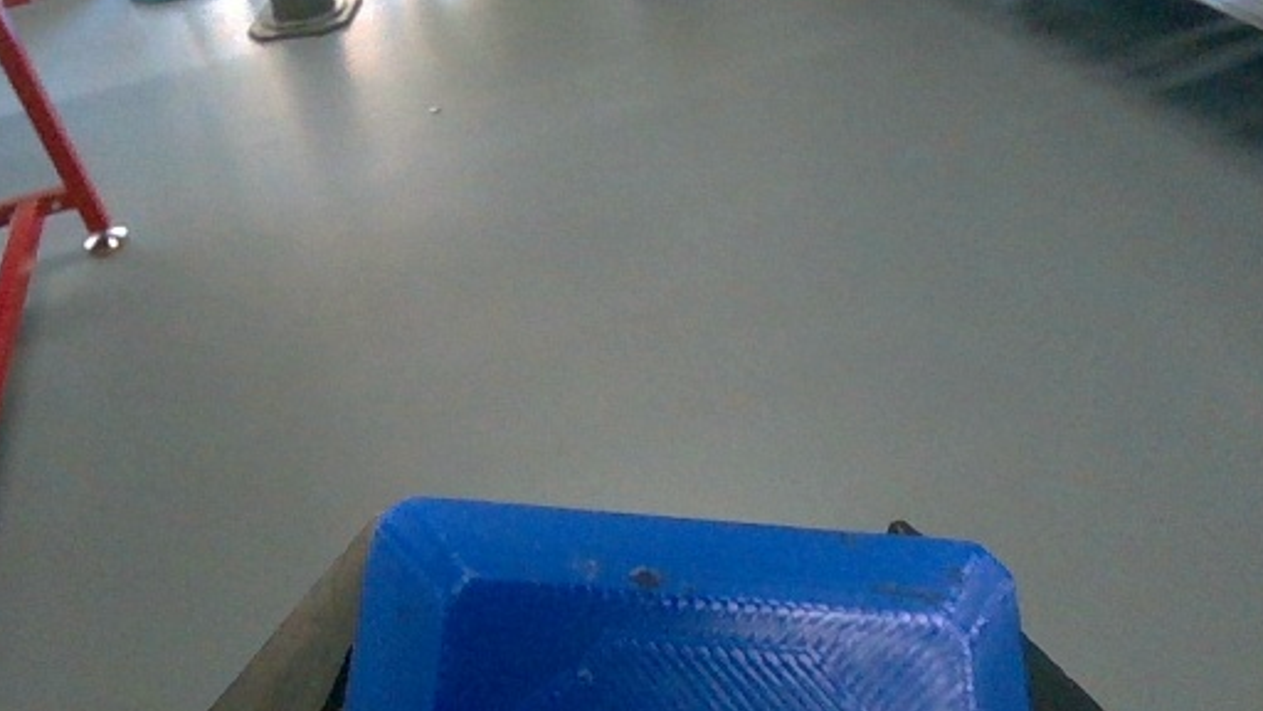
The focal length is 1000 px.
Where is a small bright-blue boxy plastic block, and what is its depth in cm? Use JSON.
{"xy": [585, 690], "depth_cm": 6.2}
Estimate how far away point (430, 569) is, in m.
0.065
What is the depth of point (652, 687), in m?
0.062
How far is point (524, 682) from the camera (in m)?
0.062
